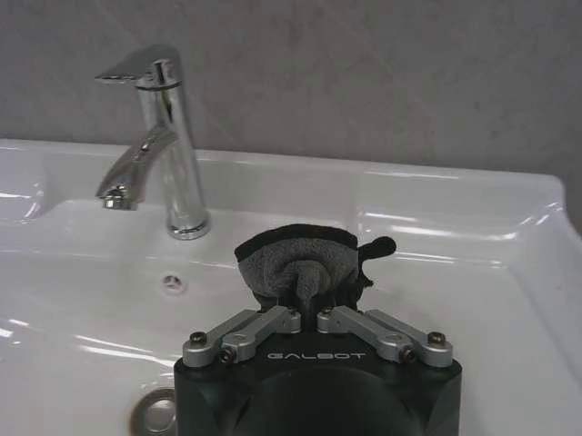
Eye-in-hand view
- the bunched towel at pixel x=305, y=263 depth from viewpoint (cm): 19
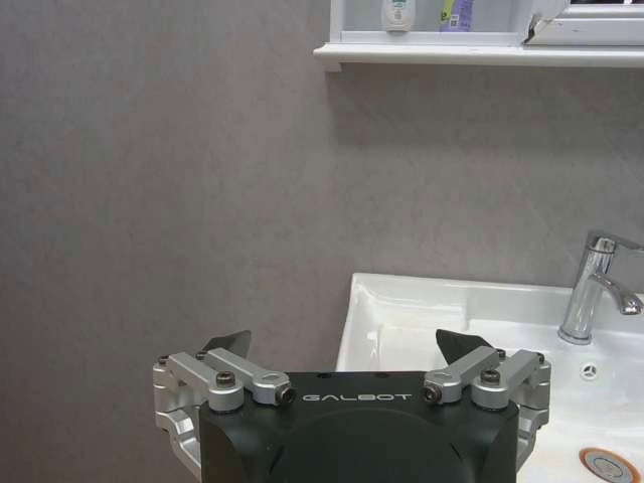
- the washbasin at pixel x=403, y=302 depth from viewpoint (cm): 72
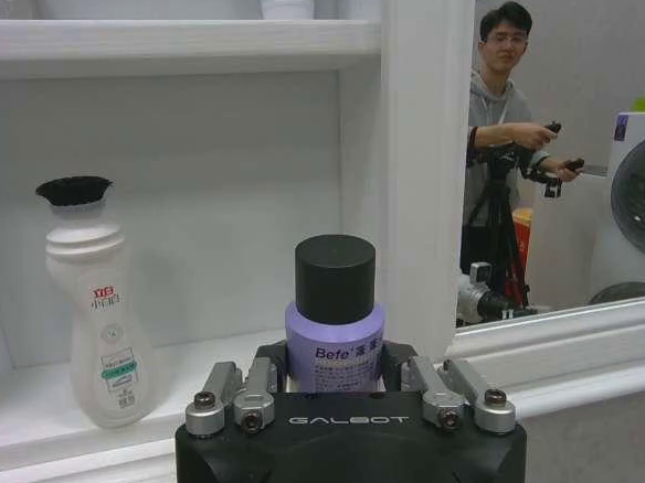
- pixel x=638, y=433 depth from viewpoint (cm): 52
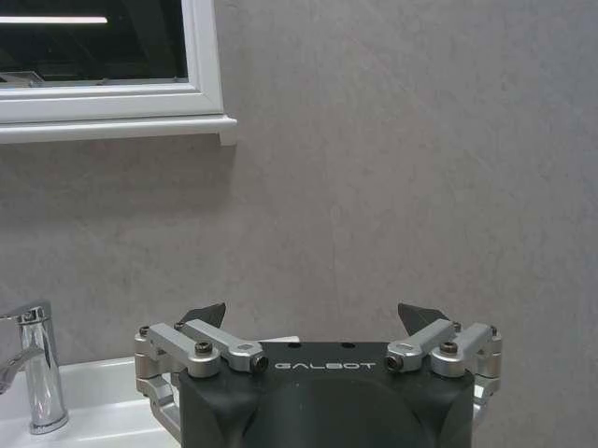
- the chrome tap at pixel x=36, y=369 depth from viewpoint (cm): 53
